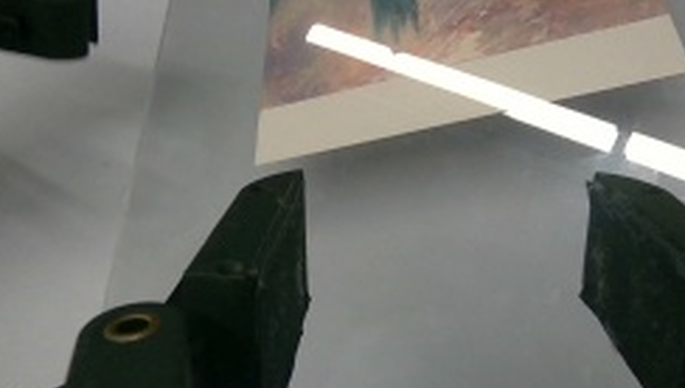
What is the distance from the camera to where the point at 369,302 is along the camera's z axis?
178mm

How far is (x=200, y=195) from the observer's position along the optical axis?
0.237 metres

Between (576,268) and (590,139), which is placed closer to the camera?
(576,268)

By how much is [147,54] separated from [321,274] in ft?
0.662

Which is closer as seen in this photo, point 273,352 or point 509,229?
point 273,352

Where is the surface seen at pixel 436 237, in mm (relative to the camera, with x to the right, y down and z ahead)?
(29, 13, 185)

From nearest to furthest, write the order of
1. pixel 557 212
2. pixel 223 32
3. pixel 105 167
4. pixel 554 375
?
1. pixel 554 375
2. pixel 557 212
3. pixel 105 167
4. pixel 223 32

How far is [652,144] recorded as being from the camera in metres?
0.181

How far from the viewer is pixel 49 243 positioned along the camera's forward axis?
0.249 m

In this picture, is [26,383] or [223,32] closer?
[26,383]

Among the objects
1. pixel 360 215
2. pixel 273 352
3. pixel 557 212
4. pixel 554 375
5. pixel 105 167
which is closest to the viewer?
pixel 273 352

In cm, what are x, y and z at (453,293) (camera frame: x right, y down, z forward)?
(3.1, 2.8, 17.0)

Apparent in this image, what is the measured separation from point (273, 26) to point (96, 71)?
0.347 ft

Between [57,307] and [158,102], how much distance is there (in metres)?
0.111

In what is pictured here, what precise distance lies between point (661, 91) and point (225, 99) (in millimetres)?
179

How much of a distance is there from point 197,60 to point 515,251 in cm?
20.3

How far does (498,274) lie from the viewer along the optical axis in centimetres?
16.9

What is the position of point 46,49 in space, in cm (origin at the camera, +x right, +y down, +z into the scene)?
(-10.4, -5.1, 22.4)

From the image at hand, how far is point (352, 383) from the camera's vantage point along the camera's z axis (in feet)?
0.533

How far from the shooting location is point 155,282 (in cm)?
21.4

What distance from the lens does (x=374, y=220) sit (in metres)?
0.198

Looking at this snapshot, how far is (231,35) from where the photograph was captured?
0.318 meters

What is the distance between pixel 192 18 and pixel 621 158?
0.253 meters
